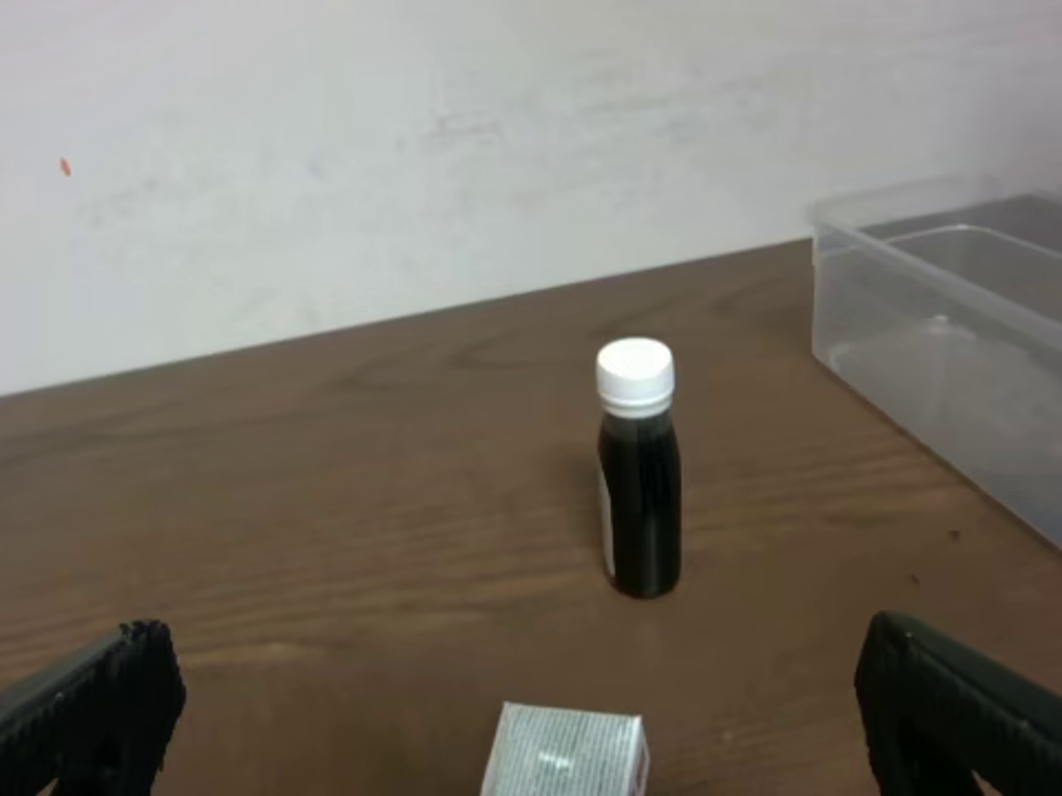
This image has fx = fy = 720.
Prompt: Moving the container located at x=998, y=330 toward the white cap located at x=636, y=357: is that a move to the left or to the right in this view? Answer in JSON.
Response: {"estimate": "left"}

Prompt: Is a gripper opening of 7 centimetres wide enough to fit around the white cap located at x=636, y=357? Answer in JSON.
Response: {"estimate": true}

